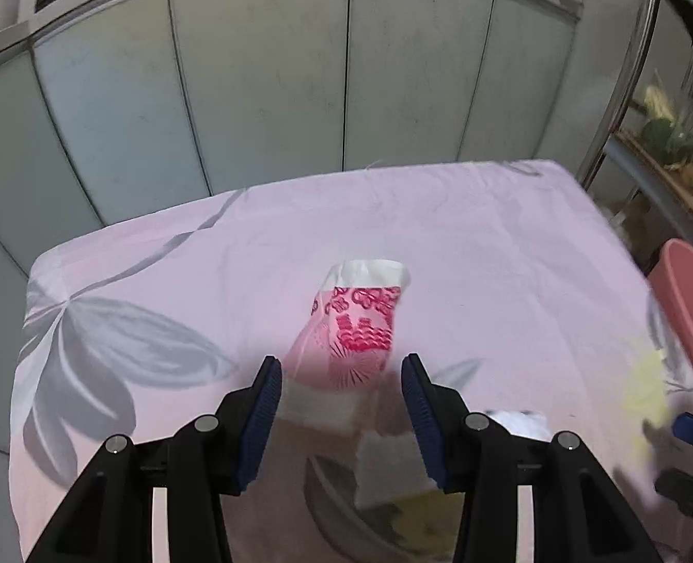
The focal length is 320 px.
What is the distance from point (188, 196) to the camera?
2.749 ft

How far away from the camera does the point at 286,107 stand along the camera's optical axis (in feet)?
2.34

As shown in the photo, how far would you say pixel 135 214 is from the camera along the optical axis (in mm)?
815

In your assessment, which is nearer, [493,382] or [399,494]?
[399,494]

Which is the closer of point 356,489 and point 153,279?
point 356,489

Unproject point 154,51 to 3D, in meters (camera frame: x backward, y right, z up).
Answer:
(-0.481, -0.433, 0.523)

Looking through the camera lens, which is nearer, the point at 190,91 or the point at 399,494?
the point at 399,494

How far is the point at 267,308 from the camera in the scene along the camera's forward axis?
172 millimetres

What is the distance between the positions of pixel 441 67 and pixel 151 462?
94.7cm

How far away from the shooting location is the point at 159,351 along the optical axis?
152 mm

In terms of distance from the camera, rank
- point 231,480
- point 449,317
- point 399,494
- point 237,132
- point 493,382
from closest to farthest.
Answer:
point 231,480
point 399,494
point 493,382
point 449,317
point 237,132

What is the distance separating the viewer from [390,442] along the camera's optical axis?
12.6 centimetres

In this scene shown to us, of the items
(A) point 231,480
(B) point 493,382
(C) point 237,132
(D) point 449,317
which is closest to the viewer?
(A) point 231,480

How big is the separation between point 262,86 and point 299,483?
2.606 ft

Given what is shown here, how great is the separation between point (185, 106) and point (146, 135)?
133 mm

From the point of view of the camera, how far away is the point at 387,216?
21.6 centimetres

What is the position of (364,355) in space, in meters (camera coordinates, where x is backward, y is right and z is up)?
(-0.138, 0.008, -0.033)

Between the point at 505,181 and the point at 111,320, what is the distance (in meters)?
0.32

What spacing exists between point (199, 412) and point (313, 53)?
2.524 feet

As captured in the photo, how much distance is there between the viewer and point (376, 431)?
13.9cm

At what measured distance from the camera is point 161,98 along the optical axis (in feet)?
1.91

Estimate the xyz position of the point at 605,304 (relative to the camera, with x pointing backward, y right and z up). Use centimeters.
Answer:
(-18.7, 20.1, -1.7)

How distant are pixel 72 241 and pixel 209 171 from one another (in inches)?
27.06
